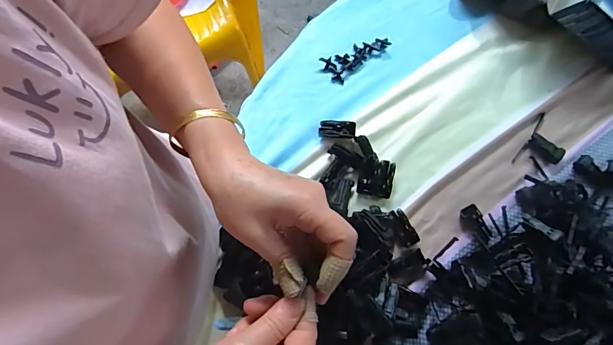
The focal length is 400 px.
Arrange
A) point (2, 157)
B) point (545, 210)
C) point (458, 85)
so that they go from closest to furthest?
1. point (2, 157)
2. point (545, 210)
3. point (458, 85)

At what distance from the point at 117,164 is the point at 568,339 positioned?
0.461 m

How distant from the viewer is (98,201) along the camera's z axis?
0.660 ft

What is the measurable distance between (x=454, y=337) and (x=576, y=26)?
43.1 centimetres

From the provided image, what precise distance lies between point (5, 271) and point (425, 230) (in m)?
0.431

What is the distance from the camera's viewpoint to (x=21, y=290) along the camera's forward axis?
0.180 metres

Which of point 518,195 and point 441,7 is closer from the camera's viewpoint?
point 518,195

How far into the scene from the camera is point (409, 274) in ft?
1.572

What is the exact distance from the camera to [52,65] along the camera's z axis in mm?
188

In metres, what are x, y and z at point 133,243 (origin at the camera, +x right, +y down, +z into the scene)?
(-0.098, 0.040, 0.226)

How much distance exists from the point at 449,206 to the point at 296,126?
0.224m

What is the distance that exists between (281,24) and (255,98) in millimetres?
1153

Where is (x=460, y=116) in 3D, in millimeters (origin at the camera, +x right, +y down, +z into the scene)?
(210, -76, 544)

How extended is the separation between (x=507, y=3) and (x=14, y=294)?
633 millimetres

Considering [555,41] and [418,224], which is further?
[555,41]

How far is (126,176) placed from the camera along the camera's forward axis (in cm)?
22.2

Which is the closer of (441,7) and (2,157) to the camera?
(2,157)

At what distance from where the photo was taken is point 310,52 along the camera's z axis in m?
0.566

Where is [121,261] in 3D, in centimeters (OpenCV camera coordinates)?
(-10.1, 4.9, 21.9)

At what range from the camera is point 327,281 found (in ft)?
0.847

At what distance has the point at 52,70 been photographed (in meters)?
0.187

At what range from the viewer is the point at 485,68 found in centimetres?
56.0

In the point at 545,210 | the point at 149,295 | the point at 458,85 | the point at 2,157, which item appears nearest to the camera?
the point at 2,157
